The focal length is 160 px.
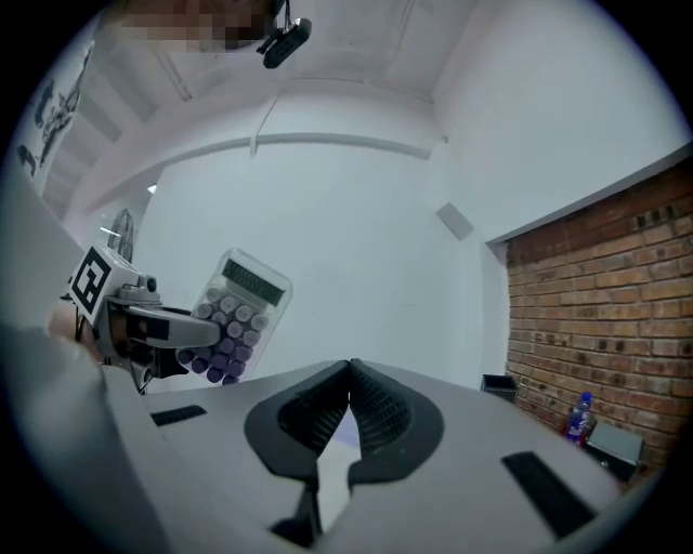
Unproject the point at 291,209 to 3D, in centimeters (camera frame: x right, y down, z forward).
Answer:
(-34.6, -40.9, 93.9)

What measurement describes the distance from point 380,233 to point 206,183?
1.368 metres

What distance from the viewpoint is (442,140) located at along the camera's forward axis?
110.2 cm

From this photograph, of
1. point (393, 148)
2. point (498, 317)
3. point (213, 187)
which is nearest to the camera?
point (498, 317)

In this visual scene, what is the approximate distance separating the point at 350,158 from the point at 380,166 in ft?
0.743

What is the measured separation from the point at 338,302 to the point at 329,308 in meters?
0.058

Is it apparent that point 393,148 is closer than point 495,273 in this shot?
No

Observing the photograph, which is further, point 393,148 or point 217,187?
point 393,148

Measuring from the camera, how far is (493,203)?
29.10 inches

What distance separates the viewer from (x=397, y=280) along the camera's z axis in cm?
92.0

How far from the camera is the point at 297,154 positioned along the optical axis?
3.321 ft

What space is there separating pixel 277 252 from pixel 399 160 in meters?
1.107

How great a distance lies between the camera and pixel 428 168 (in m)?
1.086

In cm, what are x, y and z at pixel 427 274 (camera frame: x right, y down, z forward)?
(48.2, -0.8, 94.1)

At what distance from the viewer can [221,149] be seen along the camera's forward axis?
979 mm

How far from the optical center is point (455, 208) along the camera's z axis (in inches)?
33.78

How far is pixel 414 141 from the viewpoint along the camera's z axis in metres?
1.051

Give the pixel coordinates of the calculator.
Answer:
[233,317]
